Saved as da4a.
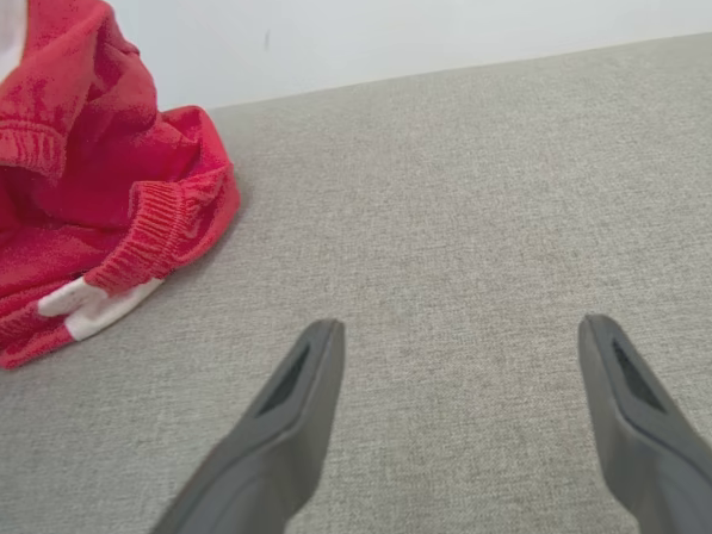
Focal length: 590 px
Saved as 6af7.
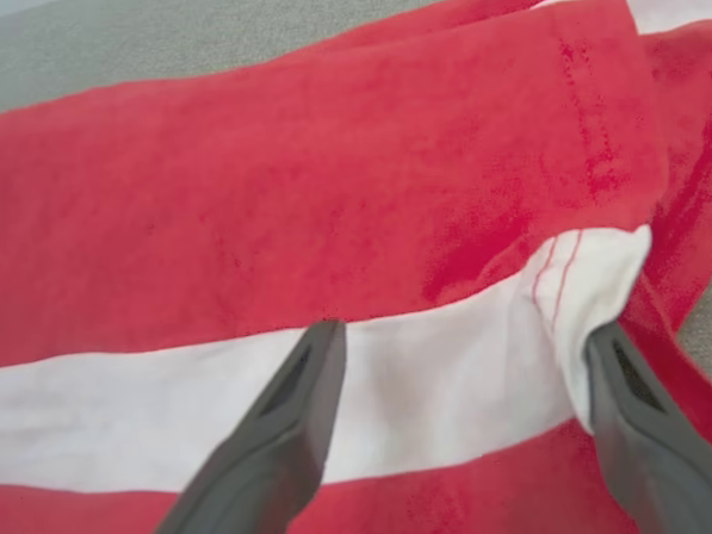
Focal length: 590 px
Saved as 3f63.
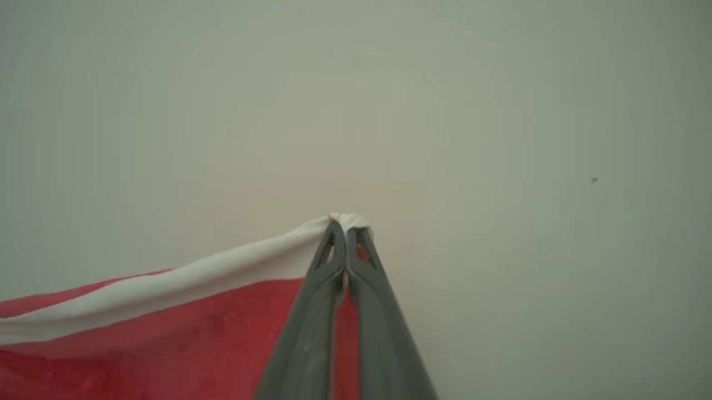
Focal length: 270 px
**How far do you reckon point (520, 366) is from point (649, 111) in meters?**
0.309 m

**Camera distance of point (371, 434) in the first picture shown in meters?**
0.189 m

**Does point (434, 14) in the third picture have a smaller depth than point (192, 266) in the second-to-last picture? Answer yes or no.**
No

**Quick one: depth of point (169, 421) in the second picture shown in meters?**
0.159 m

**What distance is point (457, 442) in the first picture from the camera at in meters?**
0.178 m

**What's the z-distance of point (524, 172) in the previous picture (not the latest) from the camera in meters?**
0.136 m

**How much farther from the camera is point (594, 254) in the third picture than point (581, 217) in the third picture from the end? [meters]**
0.046 m

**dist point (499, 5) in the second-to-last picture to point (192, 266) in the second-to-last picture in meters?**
0.130 m

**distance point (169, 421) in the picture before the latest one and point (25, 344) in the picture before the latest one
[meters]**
0.048 m

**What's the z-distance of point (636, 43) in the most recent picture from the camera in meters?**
0.247 m

